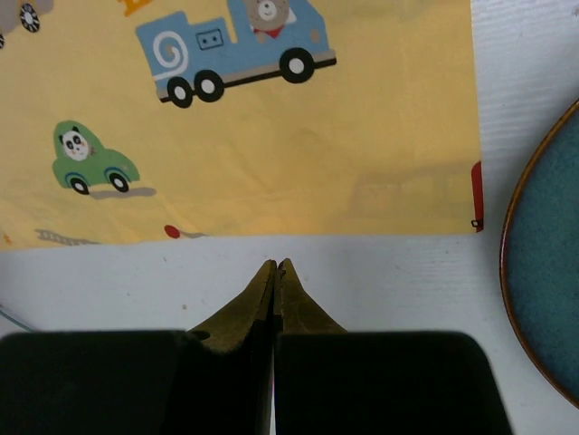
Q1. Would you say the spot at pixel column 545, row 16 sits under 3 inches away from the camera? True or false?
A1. false

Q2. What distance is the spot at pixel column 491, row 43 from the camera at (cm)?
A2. 16.9 centimetres

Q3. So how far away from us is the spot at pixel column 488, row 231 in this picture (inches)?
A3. 7.7 inches

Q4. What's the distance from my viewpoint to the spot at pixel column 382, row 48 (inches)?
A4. 7.4 inches

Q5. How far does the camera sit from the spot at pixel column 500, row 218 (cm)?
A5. 19.1 centimetres

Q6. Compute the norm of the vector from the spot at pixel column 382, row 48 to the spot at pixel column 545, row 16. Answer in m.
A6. 0.072 metres

